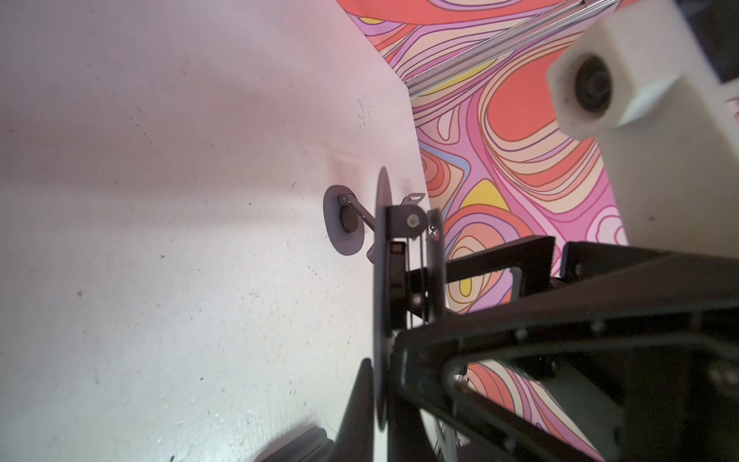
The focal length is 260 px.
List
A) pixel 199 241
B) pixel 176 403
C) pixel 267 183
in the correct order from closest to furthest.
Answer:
pixel 176 403 → pixel 199 241 → pixel 267 183

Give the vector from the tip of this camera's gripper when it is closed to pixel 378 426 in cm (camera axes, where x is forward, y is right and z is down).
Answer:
(-1.7, 0.2, 0.7)

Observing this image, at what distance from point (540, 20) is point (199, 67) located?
0.74 metres

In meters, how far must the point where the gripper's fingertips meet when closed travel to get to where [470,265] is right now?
0.07

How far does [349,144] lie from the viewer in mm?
367

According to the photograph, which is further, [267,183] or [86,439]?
[267,183]

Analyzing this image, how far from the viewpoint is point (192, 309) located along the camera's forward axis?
6.24 inches

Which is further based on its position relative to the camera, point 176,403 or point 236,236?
point 236,236

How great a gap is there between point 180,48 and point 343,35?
0.993 feet

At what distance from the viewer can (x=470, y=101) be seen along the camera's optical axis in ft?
2.25

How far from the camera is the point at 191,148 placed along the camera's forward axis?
0.17 m

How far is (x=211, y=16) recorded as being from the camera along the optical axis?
209mm

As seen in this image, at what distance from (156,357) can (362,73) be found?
0.46 m

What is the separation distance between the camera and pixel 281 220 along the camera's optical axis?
0.23 meters

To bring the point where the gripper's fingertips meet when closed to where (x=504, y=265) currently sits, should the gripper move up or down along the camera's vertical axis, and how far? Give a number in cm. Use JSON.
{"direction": "up", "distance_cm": 3.2}

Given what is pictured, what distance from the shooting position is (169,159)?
0.535ft

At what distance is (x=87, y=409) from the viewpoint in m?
0.12

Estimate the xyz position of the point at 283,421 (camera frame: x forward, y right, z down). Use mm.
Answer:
(198, -67, 139)

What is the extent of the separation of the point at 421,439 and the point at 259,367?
0.17 m

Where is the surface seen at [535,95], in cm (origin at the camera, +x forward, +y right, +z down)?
(61.3, 39.2, -29.2)

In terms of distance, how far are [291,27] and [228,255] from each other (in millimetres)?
263

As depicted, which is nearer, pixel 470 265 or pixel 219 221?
pixel 470 265

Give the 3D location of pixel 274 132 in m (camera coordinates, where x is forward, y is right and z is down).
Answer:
(0.246, -0.092, -0.084)

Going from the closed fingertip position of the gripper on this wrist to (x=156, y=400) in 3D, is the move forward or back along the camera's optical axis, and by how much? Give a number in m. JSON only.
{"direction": "forward", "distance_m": 0.041}

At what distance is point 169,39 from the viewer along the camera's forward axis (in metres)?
0.18

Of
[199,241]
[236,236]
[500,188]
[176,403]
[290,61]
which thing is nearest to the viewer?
[176,403]

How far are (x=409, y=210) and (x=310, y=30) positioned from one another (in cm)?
34.5
